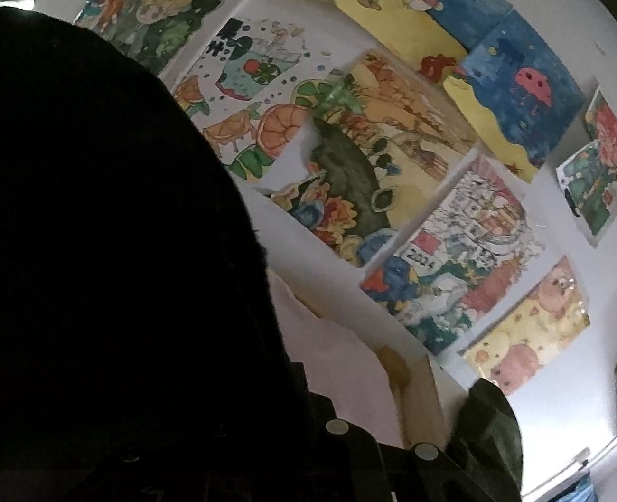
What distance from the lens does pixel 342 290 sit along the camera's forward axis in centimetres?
58.9

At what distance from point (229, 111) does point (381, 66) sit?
29.8 centimetres

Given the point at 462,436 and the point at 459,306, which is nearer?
the point at 462,436

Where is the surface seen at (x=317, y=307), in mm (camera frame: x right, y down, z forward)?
(20, 119, 606)

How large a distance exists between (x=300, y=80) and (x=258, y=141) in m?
0.14

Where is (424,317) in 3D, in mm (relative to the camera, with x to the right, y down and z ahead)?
(252, 133, 580)

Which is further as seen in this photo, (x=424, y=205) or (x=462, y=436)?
(x=424, y=205)

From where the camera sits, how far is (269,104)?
498 mm

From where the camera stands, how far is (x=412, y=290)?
56.8 cm

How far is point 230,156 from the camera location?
1.736 ft

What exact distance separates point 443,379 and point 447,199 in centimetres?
36.3

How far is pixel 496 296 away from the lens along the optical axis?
1.784ft

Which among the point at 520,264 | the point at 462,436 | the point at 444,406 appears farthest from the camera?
the point at 520,264

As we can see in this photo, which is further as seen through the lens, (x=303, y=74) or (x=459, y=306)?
(x=459, y=306)

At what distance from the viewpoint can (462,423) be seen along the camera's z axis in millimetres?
370

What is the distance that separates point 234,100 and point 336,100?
7.51 inches

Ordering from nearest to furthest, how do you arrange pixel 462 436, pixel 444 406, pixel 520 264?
1. pixel 462 436
2. pixel 444 406
3. pixel 520 264

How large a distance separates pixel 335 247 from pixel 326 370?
0.821ft

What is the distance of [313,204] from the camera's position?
550 millimetres

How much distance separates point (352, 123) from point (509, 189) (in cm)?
33.4

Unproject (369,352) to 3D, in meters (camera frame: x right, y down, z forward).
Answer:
(0.111, 0.177, 0.489)

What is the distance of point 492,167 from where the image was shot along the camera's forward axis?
18.66 inches

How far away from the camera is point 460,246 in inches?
20.83
